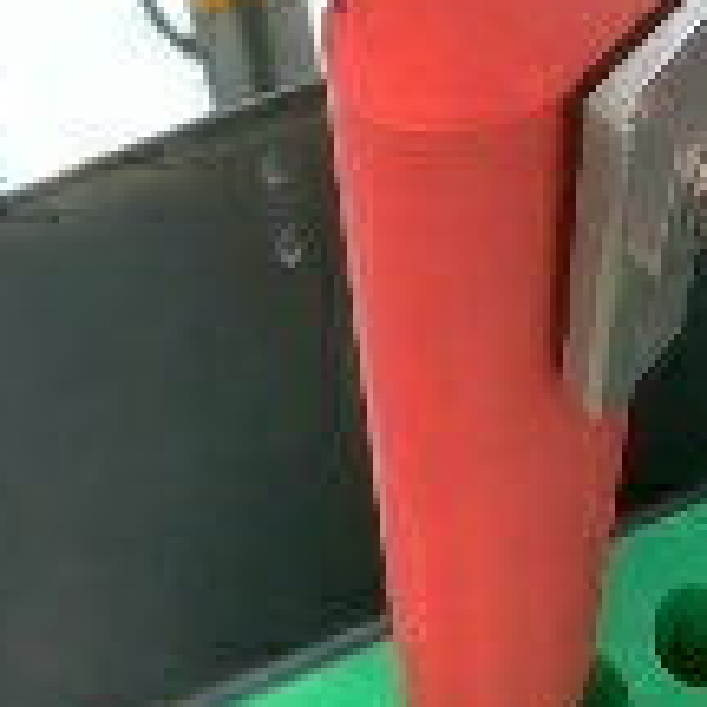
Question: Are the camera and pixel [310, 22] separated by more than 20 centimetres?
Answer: Yes.

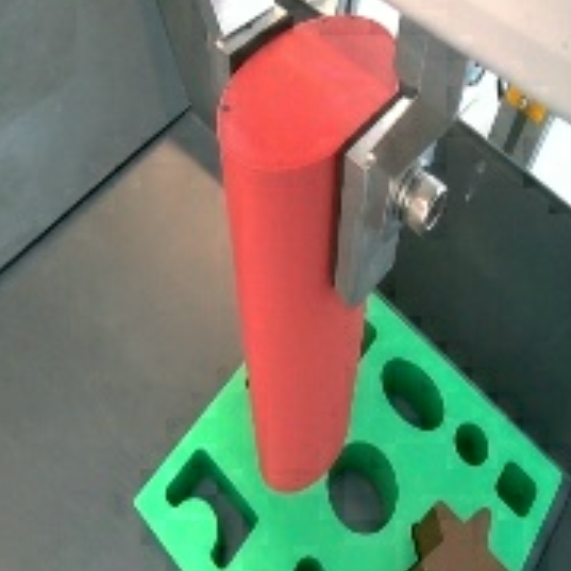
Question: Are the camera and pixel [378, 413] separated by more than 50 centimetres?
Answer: No.

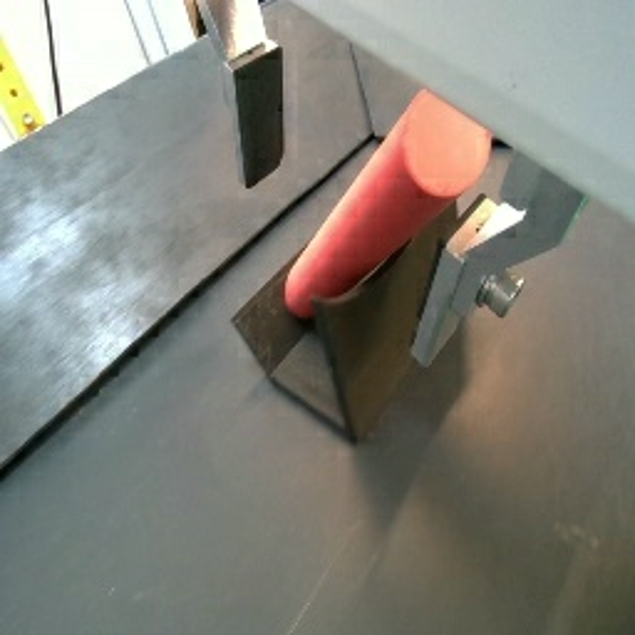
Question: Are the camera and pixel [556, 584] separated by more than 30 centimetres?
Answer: No.

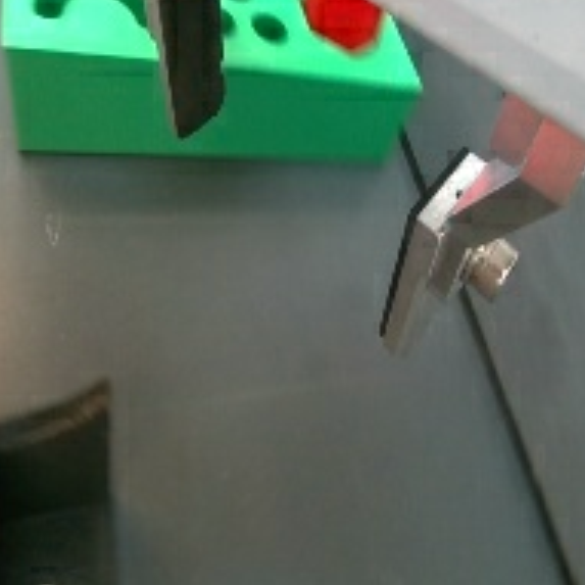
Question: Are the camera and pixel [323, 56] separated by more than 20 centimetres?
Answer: Yes.

